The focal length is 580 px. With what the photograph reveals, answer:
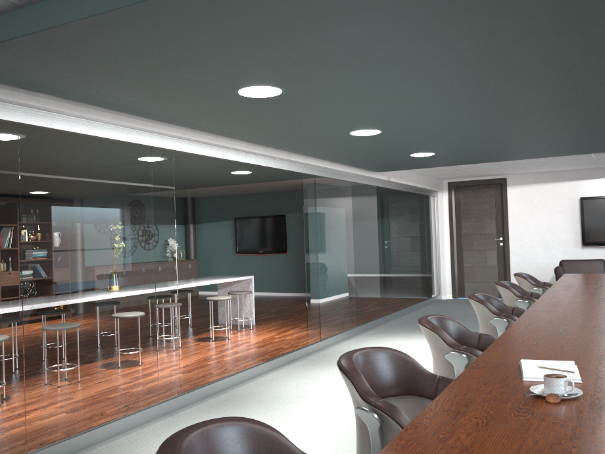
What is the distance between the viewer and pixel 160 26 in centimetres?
225

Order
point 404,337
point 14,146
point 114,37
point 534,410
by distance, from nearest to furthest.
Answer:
1. point 534,410
2. point 114,37
3. point 14,146
4. point 404,337

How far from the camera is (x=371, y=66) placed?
113 inches

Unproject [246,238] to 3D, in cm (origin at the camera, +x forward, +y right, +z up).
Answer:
(1270, -122, -25)

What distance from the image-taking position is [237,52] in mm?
2591

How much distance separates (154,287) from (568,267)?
718 cm

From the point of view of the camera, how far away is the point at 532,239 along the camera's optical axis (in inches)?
395

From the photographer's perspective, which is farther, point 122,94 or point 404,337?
point 404,337

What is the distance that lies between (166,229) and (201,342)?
122 inches

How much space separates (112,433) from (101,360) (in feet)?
1.53

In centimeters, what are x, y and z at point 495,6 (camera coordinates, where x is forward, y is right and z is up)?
(216, 72, 82)

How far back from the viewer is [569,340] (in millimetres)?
2587

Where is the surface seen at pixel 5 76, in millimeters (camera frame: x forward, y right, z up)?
(2833, -1440, 729)

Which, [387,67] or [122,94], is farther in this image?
[122,94]

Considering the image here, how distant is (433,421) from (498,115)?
123 inches

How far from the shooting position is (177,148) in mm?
4295

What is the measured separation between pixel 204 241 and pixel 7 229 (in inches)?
405

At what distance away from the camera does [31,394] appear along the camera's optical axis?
3170mm

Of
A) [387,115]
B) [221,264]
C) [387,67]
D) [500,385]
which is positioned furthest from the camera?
[221,264]

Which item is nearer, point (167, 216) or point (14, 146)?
point (14, 146)

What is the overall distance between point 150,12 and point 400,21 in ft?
3.10

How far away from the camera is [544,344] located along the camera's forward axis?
2517 mm

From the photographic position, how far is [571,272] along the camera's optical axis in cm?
901
